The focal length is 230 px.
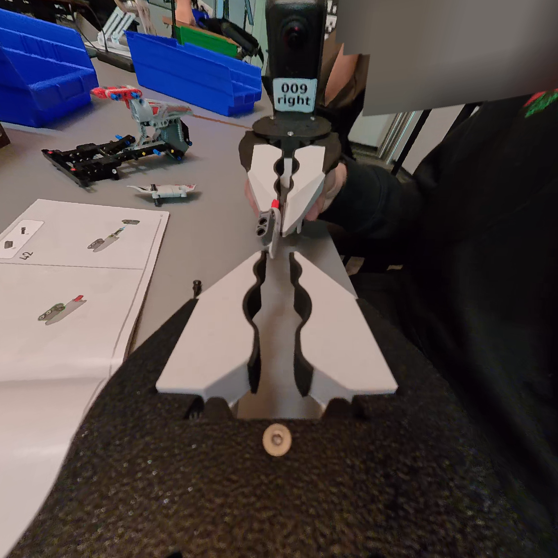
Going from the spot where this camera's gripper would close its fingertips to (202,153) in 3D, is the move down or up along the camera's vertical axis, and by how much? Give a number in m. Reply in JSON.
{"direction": "up", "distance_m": 0.213}

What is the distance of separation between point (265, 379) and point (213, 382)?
0.116m

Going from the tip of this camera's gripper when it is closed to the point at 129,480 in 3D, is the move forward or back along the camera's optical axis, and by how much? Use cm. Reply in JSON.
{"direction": "back", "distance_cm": 10.9}

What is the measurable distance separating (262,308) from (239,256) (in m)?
0.072

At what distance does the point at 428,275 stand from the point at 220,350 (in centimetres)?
25.2

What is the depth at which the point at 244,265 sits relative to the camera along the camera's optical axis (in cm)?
11.8

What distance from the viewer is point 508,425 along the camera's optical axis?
0.162 m

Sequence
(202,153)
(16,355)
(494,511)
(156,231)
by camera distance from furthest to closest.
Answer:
(202,153)
(156,231)
(16,355)
(494,511)

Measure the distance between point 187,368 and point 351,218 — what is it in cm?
29.3

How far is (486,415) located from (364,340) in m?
0.176

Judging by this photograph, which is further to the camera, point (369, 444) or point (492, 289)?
point (492, 289)

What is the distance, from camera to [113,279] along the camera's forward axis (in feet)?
0.653

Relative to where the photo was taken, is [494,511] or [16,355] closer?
[494,511]

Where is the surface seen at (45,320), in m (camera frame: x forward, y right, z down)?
(0.163, -0.162, 0.029)

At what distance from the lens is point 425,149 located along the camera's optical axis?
8.907ft

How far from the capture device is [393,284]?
300 mm

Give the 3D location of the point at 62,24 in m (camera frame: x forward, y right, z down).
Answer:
(2.494, -2.312, -2.714)

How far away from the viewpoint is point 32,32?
406 millimetres

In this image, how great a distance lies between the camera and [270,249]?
0.149m

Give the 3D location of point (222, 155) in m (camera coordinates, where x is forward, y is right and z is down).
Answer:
(0.434, -0.104, -0.228)

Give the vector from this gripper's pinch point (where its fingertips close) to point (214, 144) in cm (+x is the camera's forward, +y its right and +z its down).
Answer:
(31.3, -12.8, -25.4)

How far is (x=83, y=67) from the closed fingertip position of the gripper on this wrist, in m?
0.597

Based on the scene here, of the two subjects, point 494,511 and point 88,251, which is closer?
point 494,511

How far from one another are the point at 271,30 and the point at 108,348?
0.855 ft

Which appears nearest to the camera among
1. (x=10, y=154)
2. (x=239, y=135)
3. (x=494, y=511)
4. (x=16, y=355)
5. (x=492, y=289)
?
(x=494, y=511)

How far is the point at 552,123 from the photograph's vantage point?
0.568 feet

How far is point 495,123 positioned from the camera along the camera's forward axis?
0.216 meters
